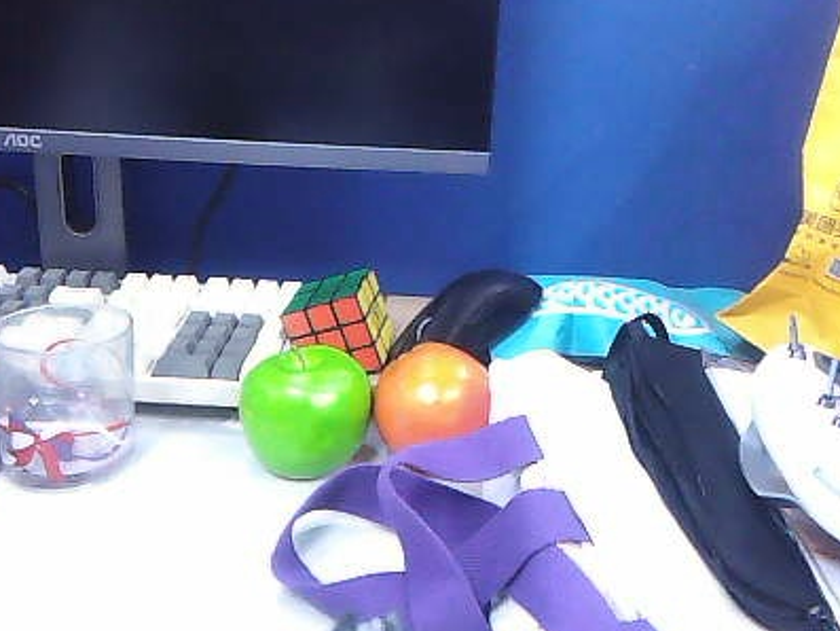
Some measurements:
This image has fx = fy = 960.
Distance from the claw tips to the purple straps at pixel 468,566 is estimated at 38 centimeters.
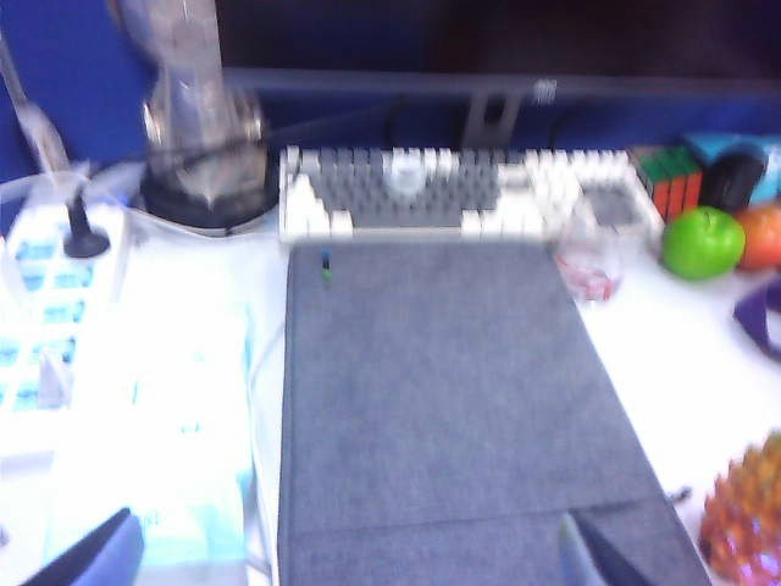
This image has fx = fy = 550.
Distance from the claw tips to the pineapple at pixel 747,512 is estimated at 35 centimeters.
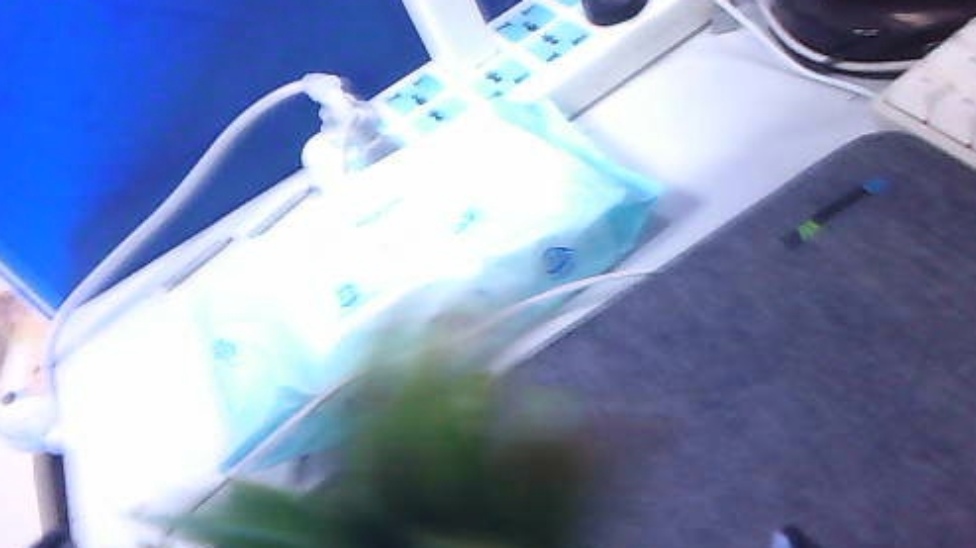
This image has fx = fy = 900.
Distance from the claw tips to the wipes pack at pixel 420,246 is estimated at 32 centimeters.
